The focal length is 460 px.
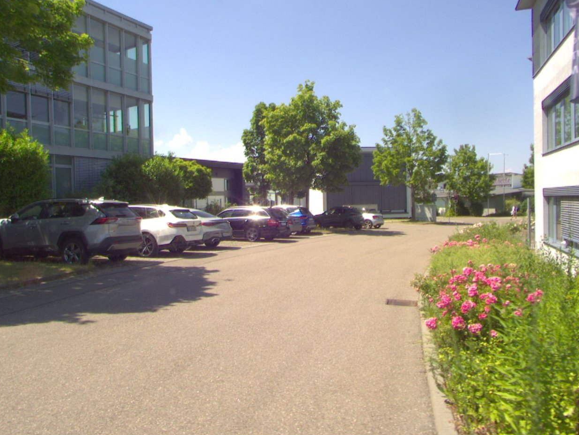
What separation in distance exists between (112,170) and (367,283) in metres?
16.2

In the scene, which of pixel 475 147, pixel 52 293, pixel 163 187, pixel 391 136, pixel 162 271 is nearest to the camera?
pixel 52 293

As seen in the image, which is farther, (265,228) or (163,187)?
(163,187)

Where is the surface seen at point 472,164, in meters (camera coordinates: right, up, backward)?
(25.34, 7.09, -65.15)

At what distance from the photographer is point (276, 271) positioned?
11.6 meters

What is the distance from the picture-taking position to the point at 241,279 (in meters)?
10.2

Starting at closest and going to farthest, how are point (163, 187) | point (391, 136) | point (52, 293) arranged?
point (52, 293) → point (163, 187) → point (391, 136)

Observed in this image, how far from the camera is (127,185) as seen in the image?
21.7 metres

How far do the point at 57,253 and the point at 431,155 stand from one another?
35.1 meters

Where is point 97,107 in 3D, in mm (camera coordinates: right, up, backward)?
(-11381, 6245, -26467)

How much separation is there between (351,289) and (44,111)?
2152cm

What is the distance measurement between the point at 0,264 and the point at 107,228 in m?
2.63

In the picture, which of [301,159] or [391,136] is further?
[391,136]

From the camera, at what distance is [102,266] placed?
11392 mm

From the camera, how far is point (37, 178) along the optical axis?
1560 centimetres

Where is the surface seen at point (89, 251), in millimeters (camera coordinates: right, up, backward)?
(-4794, -785, -10777)

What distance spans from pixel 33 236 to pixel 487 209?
68.8 meters

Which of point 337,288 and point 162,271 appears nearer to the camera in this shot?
point 337,288

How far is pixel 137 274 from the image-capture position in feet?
33.9

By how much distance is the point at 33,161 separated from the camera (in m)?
15.5

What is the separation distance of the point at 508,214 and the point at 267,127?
4661cm

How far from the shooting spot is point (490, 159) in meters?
61.6

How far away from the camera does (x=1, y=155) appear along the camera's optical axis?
14.6m
